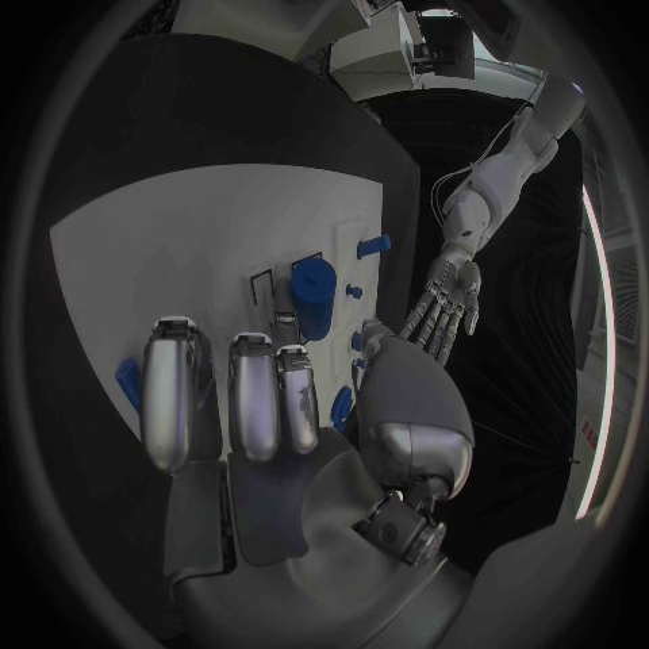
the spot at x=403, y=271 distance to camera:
51.1 centimeters
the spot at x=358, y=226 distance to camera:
24.6 centimeters
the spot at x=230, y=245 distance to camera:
11.9 centimeters
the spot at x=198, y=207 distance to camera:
9.4 centimeters
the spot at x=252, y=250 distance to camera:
13.4 centimeters
